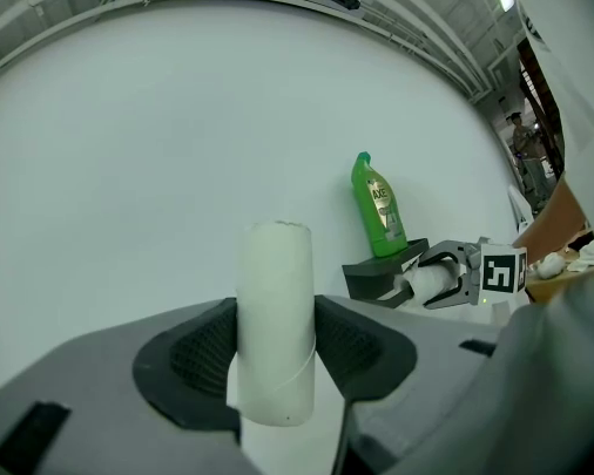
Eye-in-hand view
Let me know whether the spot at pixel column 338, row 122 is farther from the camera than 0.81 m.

Nope

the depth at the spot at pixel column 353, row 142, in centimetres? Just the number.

43.7

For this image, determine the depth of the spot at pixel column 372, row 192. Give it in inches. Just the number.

14.0

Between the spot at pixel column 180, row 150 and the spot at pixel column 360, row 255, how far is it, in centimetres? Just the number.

43.4

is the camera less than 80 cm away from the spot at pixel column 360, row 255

Yep

